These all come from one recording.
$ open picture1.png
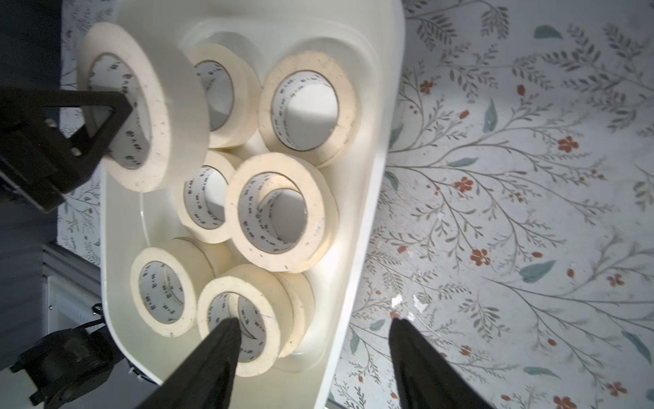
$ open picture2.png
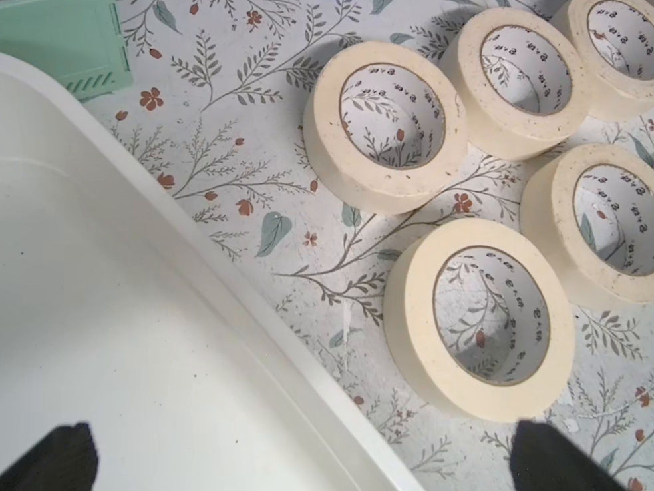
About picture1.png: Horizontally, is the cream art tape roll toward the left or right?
Left.
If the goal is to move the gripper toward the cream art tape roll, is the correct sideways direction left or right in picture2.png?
Right.
